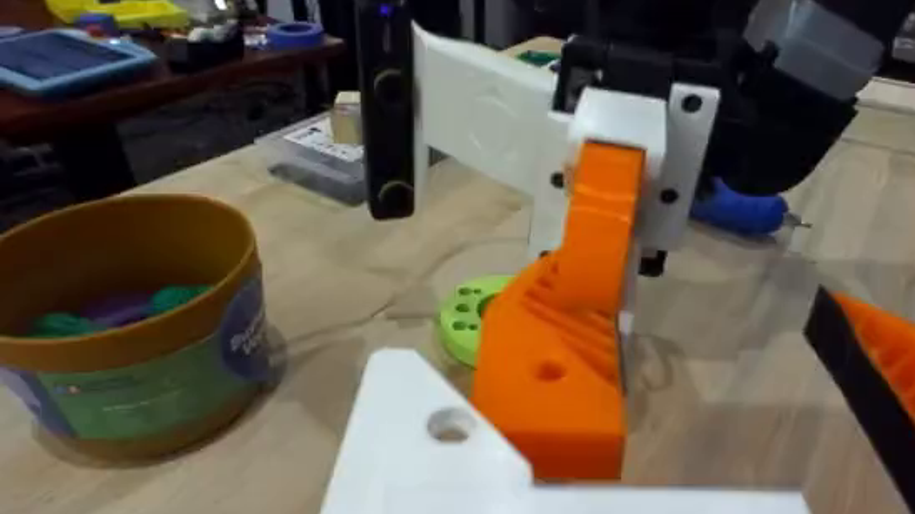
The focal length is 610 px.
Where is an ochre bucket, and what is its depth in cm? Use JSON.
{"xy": [136, 331], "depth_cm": 27.8}
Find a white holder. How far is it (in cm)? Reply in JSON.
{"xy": [424, 454], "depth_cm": 7.7}
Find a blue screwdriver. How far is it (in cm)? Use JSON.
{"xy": [733, 209], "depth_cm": 53.6}
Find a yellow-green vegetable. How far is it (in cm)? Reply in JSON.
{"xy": [465, 311], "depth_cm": 41.3}
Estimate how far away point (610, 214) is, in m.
0.138
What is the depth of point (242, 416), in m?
0.357
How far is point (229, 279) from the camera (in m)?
0.313
